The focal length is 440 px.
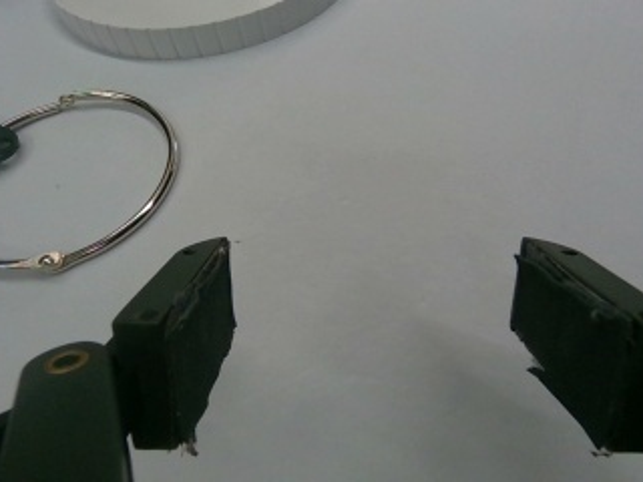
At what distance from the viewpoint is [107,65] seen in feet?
0.673

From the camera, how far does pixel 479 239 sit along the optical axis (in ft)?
0.465

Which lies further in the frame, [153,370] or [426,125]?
[426,125]

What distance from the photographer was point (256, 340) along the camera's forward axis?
0.427ft

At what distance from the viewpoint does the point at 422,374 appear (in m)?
0.121

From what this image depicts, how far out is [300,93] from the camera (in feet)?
0.607

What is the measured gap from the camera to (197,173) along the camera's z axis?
166 mm

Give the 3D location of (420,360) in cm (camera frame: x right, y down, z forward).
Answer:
(2.8, 3.4, 12.3)

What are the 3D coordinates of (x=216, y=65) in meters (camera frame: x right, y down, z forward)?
(-0.048, -0.080, 0.199)

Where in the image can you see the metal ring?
(155,185)

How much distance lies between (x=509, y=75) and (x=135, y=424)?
185mm

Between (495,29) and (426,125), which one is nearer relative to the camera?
(426,125)

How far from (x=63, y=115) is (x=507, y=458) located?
0.208 metres

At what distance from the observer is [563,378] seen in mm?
79

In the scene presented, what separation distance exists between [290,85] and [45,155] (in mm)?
103

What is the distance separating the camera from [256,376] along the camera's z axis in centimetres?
12.5

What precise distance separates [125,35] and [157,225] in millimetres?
102

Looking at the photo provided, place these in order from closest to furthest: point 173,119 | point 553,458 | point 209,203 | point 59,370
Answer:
point 59,370 → point 553,458 → point 209,203 → point 173,119
